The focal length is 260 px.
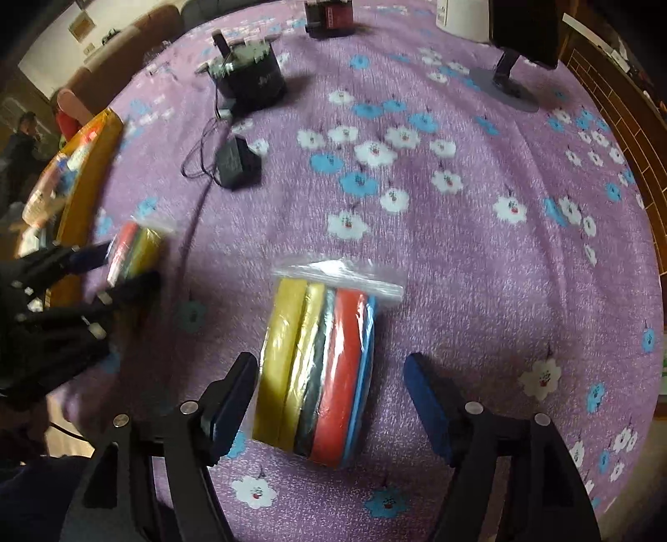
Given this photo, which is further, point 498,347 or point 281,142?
point 281,142

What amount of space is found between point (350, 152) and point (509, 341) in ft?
0.495

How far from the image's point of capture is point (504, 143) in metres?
0.140

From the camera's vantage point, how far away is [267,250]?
5.65 inches

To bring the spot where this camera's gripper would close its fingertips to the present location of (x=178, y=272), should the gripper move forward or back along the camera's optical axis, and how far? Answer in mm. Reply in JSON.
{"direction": "forward", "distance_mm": 21}

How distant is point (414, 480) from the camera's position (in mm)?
101

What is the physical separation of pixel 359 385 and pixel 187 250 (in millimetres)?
137

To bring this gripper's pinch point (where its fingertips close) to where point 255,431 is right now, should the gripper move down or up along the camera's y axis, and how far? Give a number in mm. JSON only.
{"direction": "down", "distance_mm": 30}

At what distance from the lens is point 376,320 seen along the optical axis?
0.416 feet

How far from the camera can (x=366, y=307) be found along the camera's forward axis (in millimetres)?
110

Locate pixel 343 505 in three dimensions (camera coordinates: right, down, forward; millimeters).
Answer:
(7, 118, 100)

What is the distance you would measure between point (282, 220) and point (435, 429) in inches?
5.18

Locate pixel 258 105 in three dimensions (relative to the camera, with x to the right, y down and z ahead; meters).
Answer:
(-0.061, -0.157, 0.175)

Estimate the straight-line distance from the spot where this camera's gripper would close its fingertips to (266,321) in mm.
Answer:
39

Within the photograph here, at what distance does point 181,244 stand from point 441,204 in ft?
0.561

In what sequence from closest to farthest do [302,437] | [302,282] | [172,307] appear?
[302,437] < [302,282] < [172,307]

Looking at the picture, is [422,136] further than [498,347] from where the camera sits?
Yes

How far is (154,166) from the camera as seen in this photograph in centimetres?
18.4

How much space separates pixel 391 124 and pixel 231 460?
24.2 cm

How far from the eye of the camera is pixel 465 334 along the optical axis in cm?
11.8

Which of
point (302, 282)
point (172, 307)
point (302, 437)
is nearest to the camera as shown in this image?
point (302, 437)

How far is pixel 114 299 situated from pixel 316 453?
0.138 metres

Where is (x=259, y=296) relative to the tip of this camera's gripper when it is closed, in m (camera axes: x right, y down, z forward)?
(-0.040, -0.031, 0.008)

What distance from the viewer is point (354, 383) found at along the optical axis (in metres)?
0.101

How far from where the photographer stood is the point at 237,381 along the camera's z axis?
89mm

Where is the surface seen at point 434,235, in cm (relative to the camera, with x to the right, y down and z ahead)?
(5.8, -2.9, 13.2)

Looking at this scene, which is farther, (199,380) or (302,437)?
(199,380)
